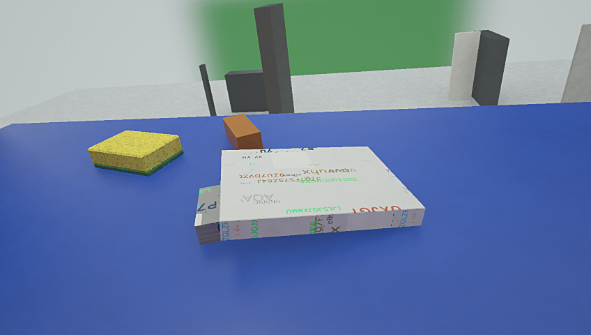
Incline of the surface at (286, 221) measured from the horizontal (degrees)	90
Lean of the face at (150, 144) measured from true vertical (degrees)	90
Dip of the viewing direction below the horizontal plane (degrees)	28
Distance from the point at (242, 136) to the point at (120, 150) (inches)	6
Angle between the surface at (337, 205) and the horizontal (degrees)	9
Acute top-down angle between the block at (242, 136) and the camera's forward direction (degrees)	19
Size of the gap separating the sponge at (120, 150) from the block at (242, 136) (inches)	3
